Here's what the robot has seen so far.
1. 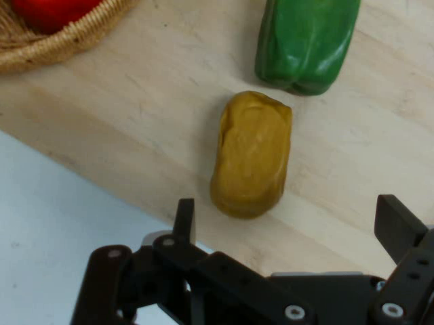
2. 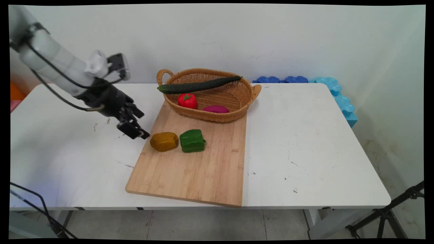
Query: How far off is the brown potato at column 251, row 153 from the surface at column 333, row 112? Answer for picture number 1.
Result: About 9.4 cm.
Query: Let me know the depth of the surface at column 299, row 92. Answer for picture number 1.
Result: About 32.0 cm.
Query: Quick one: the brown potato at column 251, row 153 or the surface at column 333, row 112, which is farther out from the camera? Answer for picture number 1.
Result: The surface at column 333, row 112.
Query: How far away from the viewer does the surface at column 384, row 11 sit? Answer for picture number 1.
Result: About 34.3 cm.
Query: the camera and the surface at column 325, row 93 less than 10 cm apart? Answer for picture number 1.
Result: Nope.
